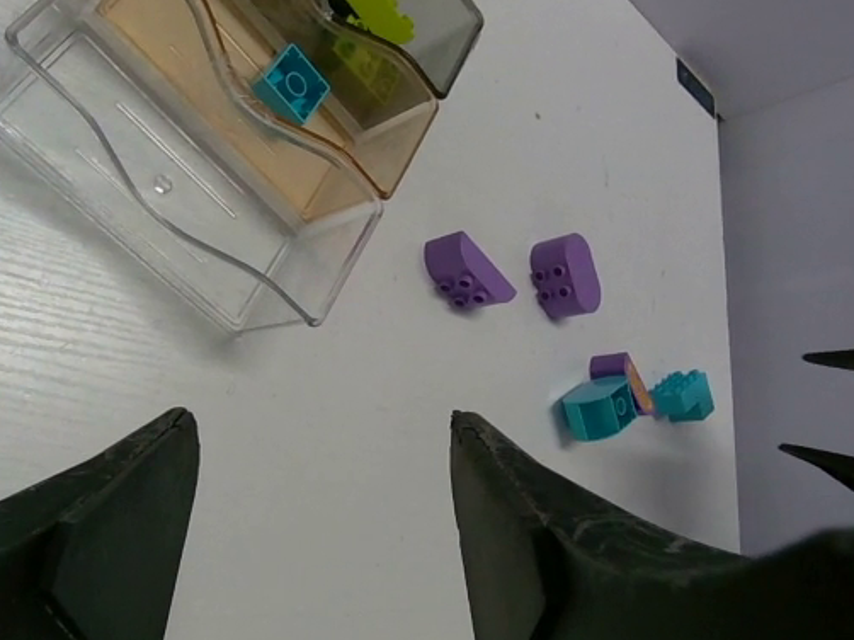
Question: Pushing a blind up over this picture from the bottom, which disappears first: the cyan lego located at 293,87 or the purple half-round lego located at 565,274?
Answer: the purple half-round lego

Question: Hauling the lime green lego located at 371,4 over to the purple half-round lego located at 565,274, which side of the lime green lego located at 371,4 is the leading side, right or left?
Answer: right

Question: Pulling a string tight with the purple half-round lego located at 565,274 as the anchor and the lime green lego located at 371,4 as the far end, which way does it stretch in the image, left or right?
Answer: left

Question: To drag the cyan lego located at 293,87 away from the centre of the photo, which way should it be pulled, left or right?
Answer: left

